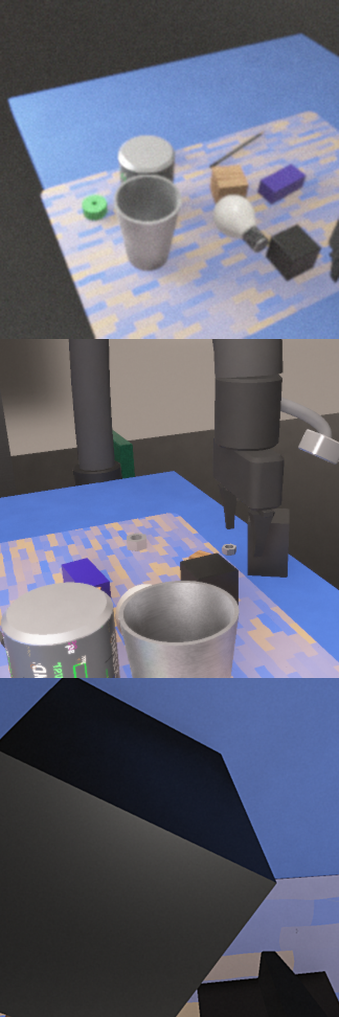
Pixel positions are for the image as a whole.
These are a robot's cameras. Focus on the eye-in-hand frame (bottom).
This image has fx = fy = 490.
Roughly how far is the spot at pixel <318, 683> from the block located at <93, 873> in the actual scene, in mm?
~86 mm

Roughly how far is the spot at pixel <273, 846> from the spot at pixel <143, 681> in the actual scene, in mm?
~61 mm

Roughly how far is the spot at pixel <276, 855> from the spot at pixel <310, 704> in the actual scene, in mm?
~45 mm

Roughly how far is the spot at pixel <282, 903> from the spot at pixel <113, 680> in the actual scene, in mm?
~86 mm

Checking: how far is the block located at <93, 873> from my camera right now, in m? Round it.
~0.07 m

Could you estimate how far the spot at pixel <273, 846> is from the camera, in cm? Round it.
~15 cm

